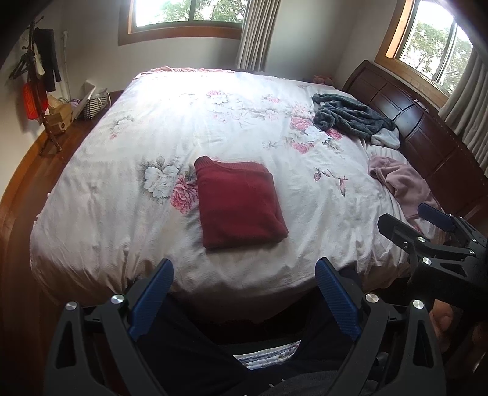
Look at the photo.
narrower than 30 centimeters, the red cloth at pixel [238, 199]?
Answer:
yes
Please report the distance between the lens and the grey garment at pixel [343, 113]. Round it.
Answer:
roughly 97 centimeters
